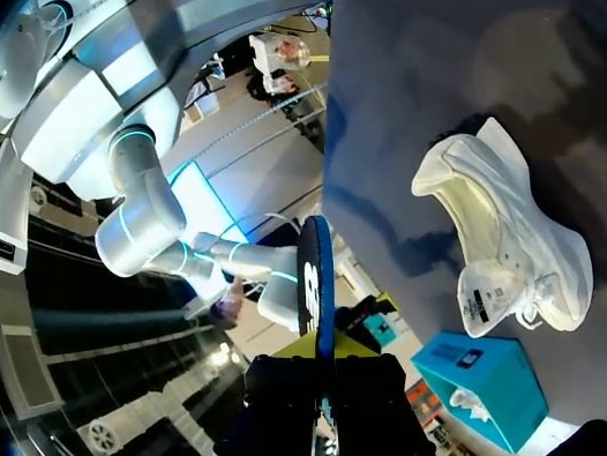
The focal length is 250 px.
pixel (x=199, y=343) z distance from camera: 4.76 metres.
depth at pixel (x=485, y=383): 0.28 metres.
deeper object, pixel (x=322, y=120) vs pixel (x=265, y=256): Pixel (x=322, y=120).
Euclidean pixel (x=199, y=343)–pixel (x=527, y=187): 5.92 metres.
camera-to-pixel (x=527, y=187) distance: 0.18 metres.
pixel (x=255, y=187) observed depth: 2.37 metres.
